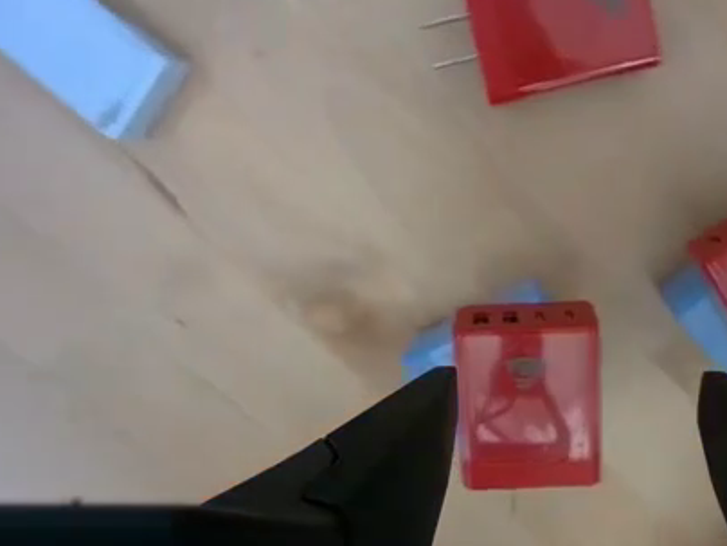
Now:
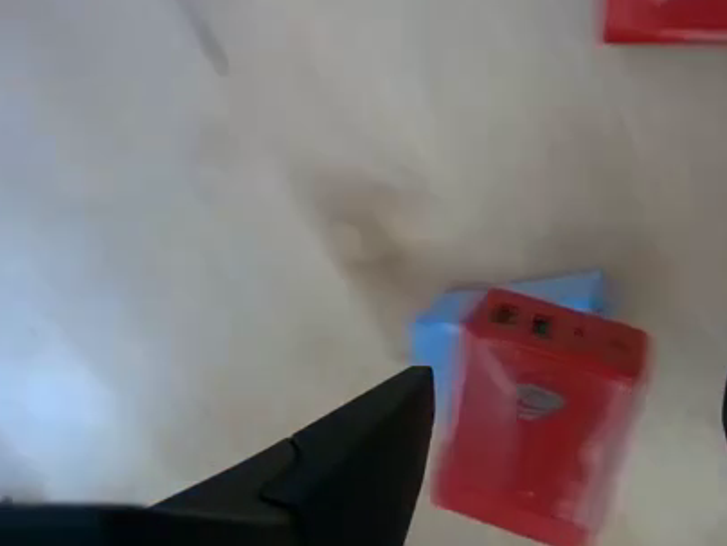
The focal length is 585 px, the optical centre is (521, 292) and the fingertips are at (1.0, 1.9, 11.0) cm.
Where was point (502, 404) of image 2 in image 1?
[499, 381]
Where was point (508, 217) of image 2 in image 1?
[451, 256]
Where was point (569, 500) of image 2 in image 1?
[574, 440]
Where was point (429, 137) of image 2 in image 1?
[372, 215]
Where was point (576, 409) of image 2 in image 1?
[556, 366]
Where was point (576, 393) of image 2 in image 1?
[552, 354]
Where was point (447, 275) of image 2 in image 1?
[413, 319]
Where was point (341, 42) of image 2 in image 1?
[281, 162]
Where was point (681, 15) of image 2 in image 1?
[537, 72]
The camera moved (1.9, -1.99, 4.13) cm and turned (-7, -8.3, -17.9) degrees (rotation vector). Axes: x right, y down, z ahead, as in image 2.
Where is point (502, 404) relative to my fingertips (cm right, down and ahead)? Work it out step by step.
In image 1: (499, 381)
Lens distortion: small
Without the rotation = (499, 381) rotated by (7, 8.3, 17.9) degrees = (567, 312)
Shift in y = 312 - 404 = -92 px
Pixels from centre = 312 - 292 = 20 px
Depth = (focal length * move down - pixels from centre * move ahead) / shift = (585 * (-1.99) - 20 * 4.13) / (-92) = (-1164.15 - 82.6) / (-92) = -1246.75 / (-92) = 13.6 cm
Right of the camera = (x - centre x) * depth / focal length = (502 - 521) * 13.6 / 585 = -0.4 cm
Down from the camera = (y - centre y) * depth / focal length = (404 - 292) * 13.6 / 585 = 2.6 cm
From the fingertips = (right, down, depth) - fingertips = (-0.4, 2.6, 13.6) - (1.0, 1.9, 11.0) = (-1.4, 0.7, 2.6) cm
Between the fingers? no
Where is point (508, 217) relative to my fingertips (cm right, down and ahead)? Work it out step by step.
In image 1: (451, 256)
Lens distortion: small
Without the rotation = (451, 256) rotated by (7, 8.3, 17.9) degrees = (560, 178)
Shift in x = 560 - 508 = 52 px
Pixels from centre = 560 - 521 = 39 px
Depth = (focal length * move right - pixels from centre * move ahead) / shift = (585 * 1.9 - 39 * 4.13) / 52 = (1111.5 - 161.07) / 52 = 950.43 / 52 = 18.3 cm
Right of the camera = (x - centre x) * depth / focal length = (508 - 521) * 18.3 / 585 = -0.4 cm
Down from the camera = (y - centre y) * depth / focal length = (217 - 292) * 18.3 / 585 = -2.3 cm
From the fingertips = (right, down, depth) - fingertips = (-0.4, -2.3, 18.3) - (1.0, 1.9, 11.0) = (-1.4, -4.2, 7.3) cm
Between the fingers? no
